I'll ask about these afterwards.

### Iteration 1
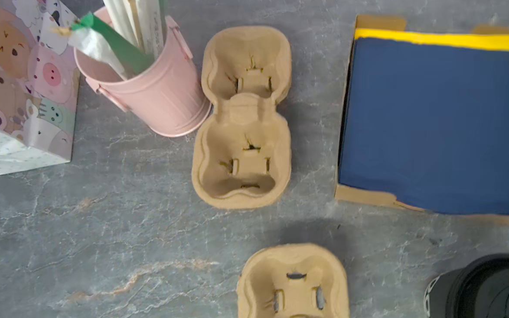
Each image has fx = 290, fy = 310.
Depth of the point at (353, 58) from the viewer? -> 34.5 centimeters.
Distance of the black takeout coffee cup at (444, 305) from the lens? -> 20.1 centimeters.
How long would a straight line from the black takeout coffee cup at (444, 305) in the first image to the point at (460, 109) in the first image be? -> 20.8 centimeters.

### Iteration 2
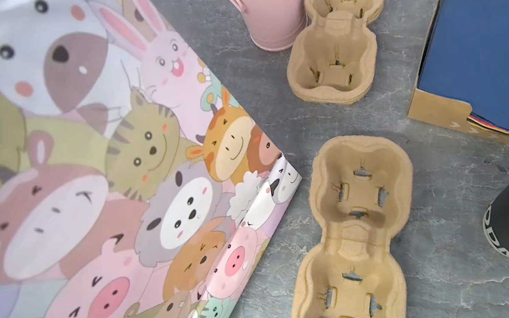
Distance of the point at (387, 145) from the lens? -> 29.3 centimeters.

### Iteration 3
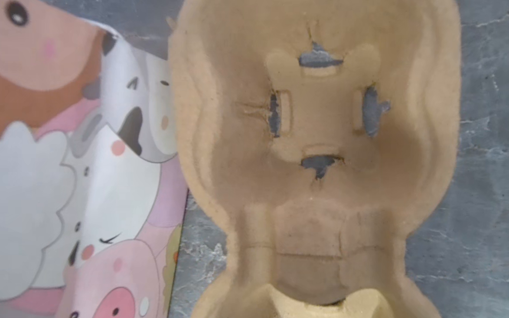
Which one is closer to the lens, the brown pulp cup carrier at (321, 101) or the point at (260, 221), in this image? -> The point at (260, 221).
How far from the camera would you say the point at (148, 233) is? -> 15.2 centimeters.

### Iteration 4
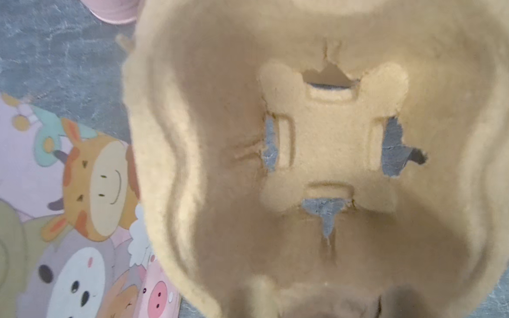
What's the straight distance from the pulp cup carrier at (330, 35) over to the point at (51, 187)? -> 14.7 centimeters.
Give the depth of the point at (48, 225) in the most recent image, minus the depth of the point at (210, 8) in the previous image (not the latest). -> 3.9 centimeters.

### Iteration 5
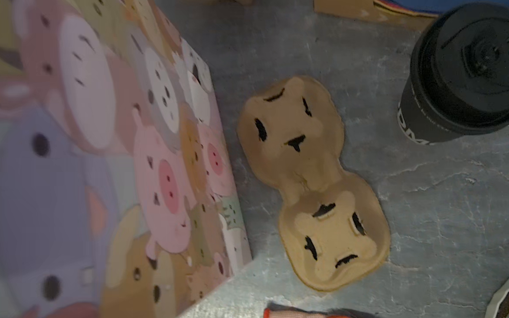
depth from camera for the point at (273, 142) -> 27.5 centimeters.
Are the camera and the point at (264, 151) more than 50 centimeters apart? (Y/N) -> N.
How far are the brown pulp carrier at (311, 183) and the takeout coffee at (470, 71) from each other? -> 15.8 centimeters.
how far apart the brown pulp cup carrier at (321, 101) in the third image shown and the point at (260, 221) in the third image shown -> 6.5 centimeters.

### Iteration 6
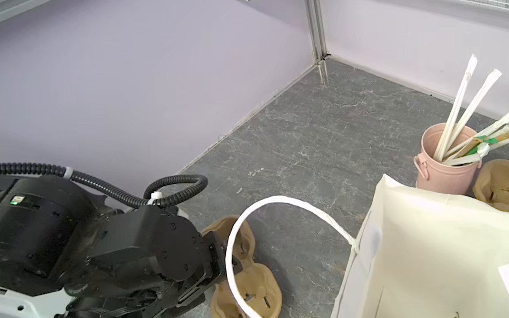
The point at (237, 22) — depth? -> 76.4 centimeters.
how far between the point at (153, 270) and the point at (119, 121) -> 50.4 centimeters.
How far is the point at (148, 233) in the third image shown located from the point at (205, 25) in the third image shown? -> 9.3 centimeters.
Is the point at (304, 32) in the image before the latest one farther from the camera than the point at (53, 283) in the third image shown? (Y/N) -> Y.
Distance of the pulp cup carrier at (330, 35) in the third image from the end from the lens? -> 7.7 centimeters.
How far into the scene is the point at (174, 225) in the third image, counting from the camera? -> 16.9 centimeters.
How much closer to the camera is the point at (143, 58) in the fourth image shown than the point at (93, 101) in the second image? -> 7.9 centimeters.
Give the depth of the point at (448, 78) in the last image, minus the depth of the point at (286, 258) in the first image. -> 33.7 centimeters.
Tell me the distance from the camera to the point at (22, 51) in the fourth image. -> 40.8 centimeters.
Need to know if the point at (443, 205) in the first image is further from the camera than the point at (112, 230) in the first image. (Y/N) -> N.
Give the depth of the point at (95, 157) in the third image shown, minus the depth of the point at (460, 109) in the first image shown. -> -17.7 centimeters.
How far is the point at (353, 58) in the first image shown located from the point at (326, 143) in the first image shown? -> 10.3 centimeters.
